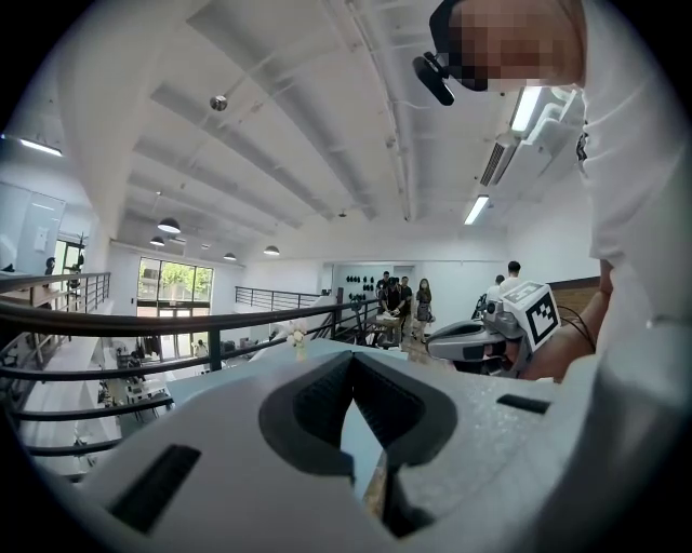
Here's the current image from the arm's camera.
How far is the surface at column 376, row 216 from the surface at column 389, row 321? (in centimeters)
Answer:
348.7 cm
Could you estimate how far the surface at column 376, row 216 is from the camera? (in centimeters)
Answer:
497.1 cm
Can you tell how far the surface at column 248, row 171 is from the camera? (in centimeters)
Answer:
299.5 cm
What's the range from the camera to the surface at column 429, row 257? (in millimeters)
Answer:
4299 mm
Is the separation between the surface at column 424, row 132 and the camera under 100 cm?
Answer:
no
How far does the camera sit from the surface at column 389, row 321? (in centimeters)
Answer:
266.3 cm
